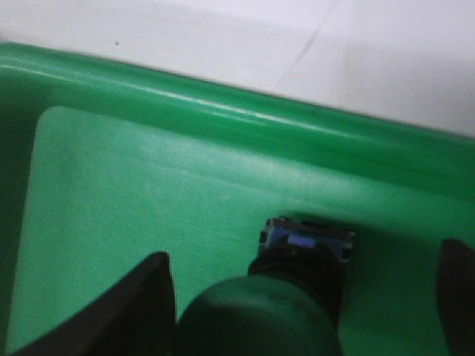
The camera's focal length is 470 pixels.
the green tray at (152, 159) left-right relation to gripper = left
